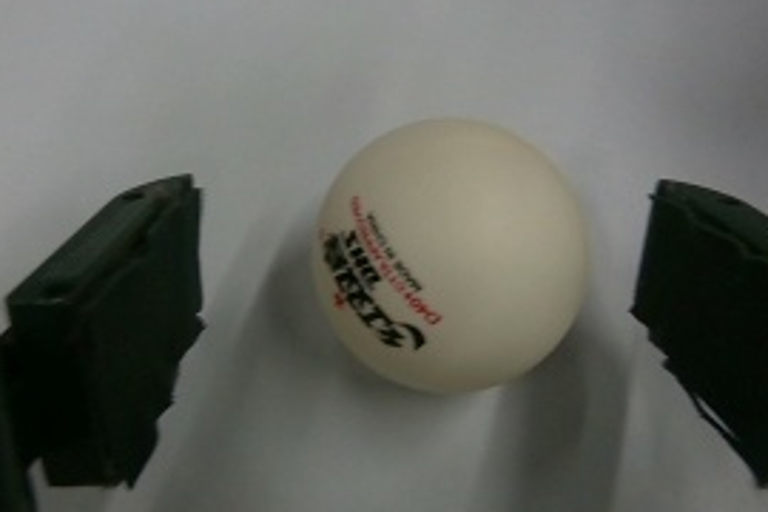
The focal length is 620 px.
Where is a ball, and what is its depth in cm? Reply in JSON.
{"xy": [450, 246], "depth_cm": 7.2}
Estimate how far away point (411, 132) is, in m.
0.084
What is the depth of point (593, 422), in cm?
10.1
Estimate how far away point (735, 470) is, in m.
0.099
